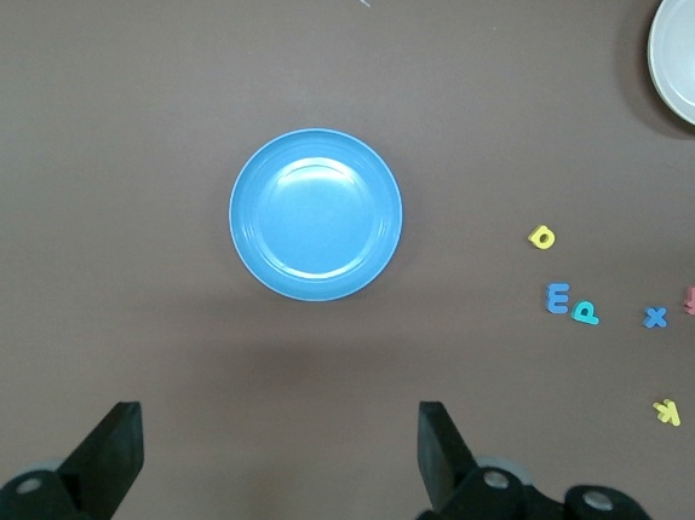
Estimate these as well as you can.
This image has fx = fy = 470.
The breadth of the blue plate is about 7.8 inches.
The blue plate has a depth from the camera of 21.8 inches.
